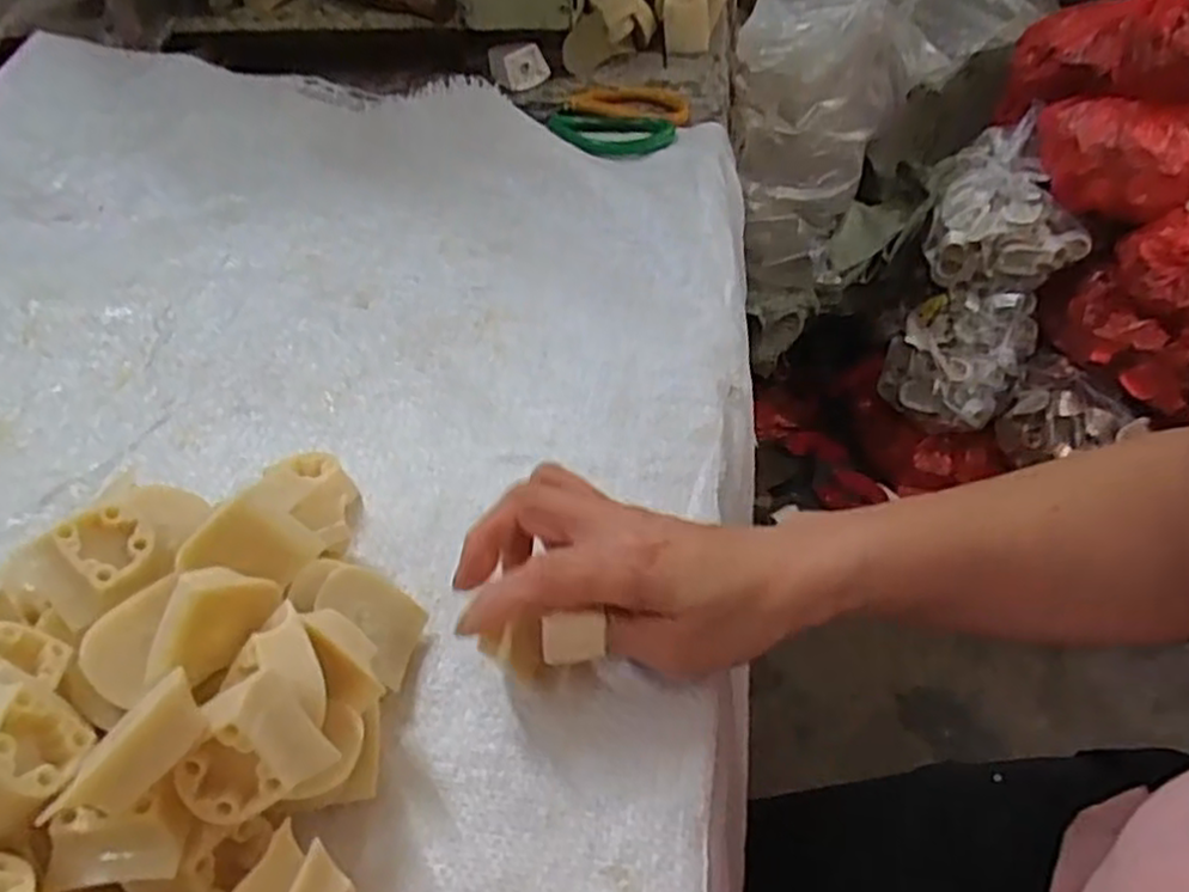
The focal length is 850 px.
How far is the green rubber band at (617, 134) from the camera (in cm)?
62.7
